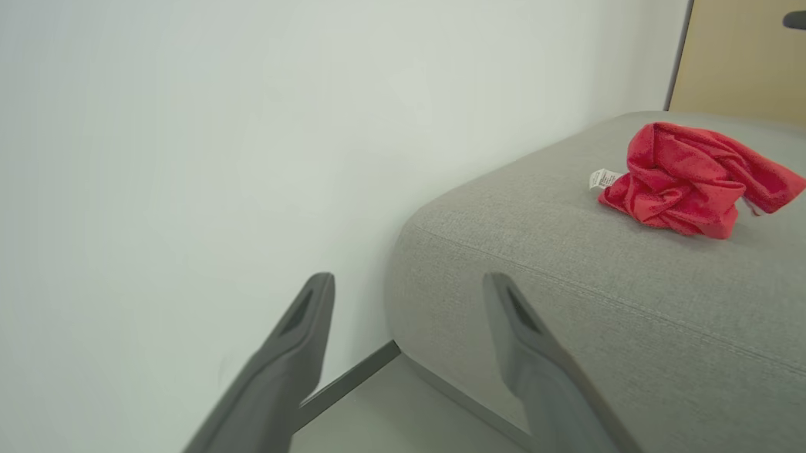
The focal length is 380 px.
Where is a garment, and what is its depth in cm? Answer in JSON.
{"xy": [696, 169], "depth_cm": 38.7}
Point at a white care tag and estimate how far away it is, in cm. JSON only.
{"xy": [600, 180], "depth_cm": 49.4}
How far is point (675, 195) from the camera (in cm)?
40.7
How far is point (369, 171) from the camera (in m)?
0.57
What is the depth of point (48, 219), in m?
0.32
